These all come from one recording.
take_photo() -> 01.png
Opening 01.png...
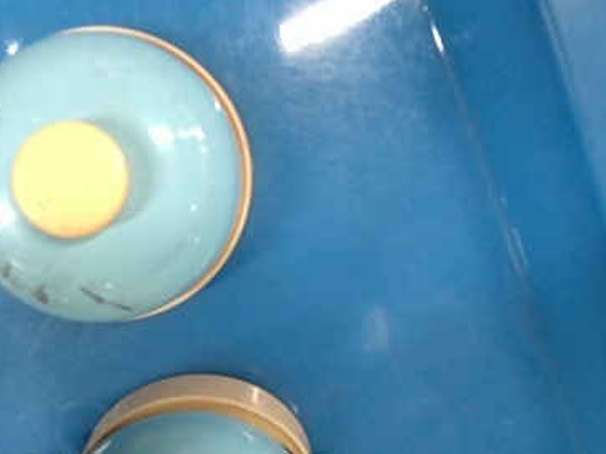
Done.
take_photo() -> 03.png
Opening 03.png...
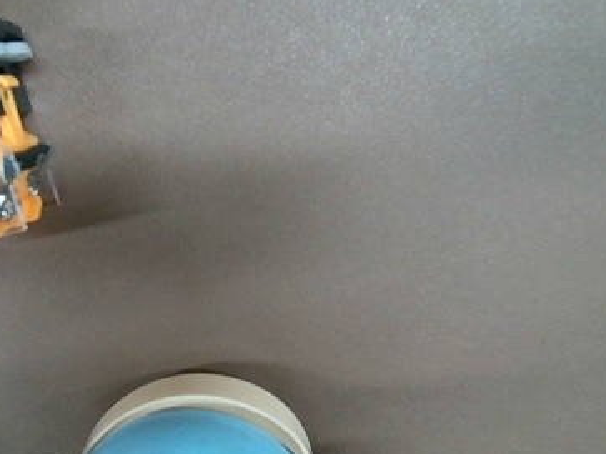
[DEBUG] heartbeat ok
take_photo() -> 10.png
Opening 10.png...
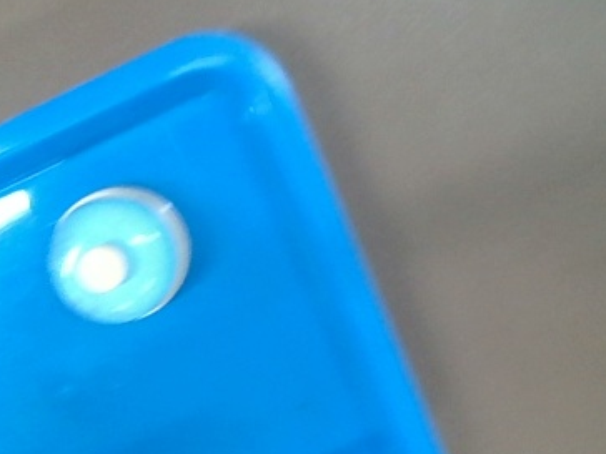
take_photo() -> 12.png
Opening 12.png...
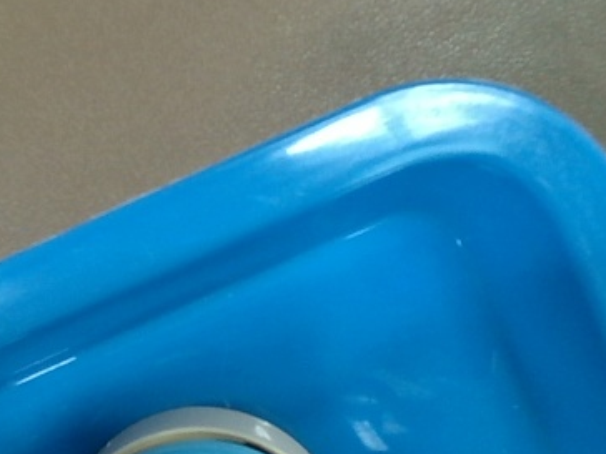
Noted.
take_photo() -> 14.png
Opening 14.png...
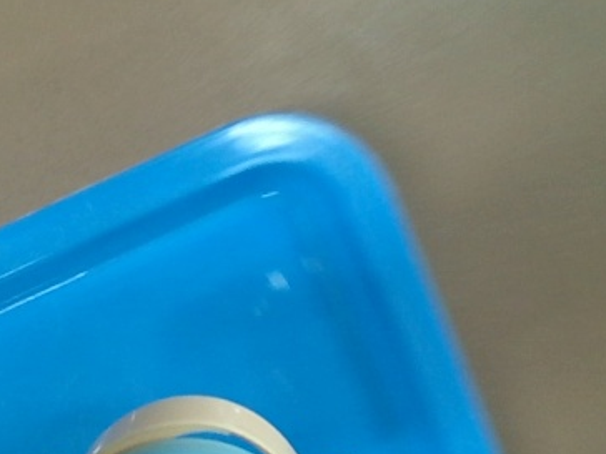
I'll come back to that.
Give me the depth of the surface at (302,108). 8.7 inches
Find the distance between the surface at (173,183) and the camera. 7.2 inches
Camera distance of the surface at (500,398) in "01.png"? 6.5 inches
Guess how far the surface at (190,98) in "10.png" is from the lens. 11.8 inches
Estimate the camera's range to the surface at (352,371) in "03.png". 6.5 inches
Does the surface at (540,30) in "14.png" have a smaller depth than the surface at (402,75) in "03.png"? Nope
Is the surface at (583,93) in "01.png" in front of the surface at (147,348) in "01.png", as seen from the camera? Yep
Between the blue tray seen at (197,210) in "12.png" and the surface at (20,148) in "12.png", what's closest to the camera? The blue tray seen at (197,210) in "12.png"
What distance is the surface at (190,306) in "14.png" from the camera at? 8.6 inches
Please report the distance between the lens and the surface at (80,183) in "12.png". 5.7 inches
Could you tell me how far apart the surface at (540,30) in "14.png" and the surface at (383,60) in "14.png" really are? 2.2 inches
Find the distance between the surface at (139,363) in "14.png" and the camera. 8.5 inches
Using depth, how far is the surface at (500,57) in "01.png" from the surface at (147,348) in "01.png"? 4.1 inches
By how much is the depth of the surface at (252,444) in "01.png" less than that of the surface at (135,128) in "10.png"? 6.7 inches
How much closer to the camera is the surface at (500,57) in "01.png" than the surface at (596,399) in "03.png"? 1.3 inches
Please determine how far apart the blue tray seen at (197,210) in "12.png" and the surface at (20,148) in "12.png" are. 2.2 inches
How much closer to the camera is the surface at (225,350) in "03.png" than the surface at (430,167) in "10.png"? 6.0 inches
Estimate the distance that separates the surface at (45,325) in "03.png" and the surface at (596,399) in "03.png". 5.6 inches
